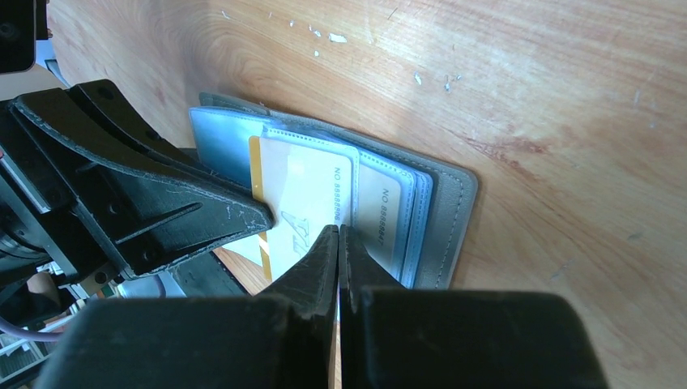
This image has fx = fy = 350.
[request] What's the z-distance of the spot at pixel (156, 40) from the camera? Reply in plain English.
[reply] It's roughly 0.241 m from the lens.
[request] What's the z-distance of the spot at pixel (307, 31) from the camera? Reply in plain English.
[reply] That's 0.140 m.
[request] Check which of the spot at pixel (645, 45) and the spot at pixel (233, 20) is farther from the camera. Reply in plain English.
[reply] The spot at pixel (233, 20) is further.
[request] The spot at pixel (587, 155) and the spot at pixel (147, 93): which is further from the camera? Reply in plain English.
[reply] The spot at pixel (147, 93) is more distant.
